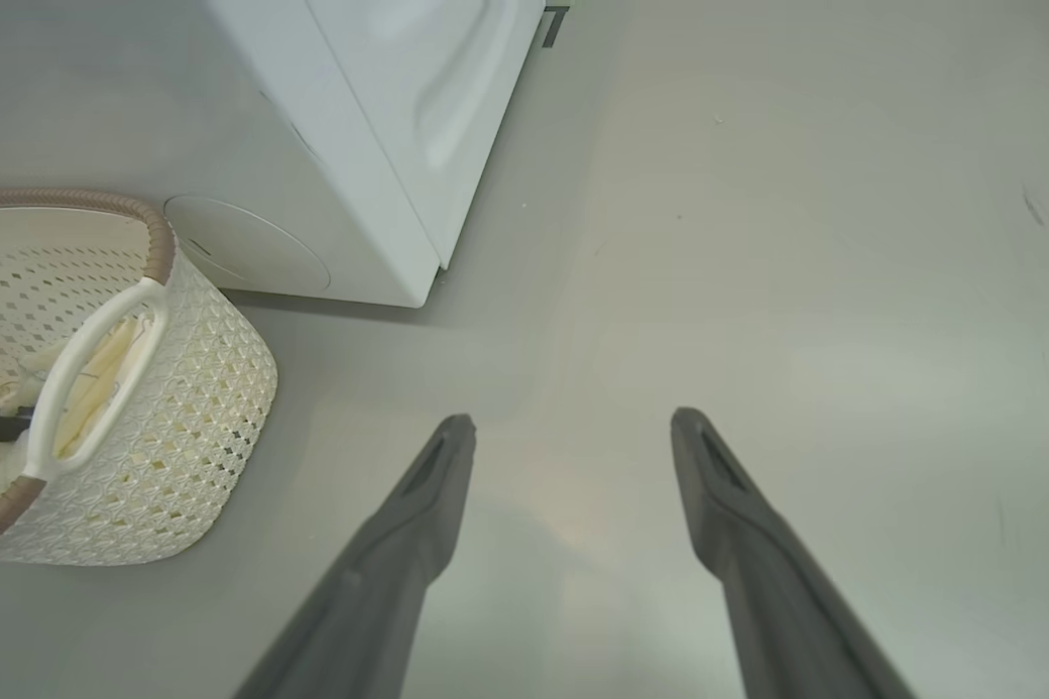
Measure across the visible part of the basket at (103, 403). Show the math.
True size ≈ 21.9 cm
Edge pixels: (103, 193), (103, 564)
Size in the image = 564 − 193 = 371 px
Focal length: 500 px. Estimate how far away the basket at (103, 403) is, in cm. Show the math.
Distance = focal length × true size ÷ size in the image = 500 × 21.9 ÷ 371 = 29.5 cm
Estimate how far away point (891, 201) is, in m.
0.42
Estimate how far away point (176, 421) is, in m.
0.30
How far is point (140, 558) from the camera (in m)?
0.31
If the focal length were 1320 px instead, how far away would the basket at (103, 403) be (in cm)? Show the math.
Distance = focal length × true size ÷ size in the image = 1320 × 21.9 ÷ 371 = 77.9 cm
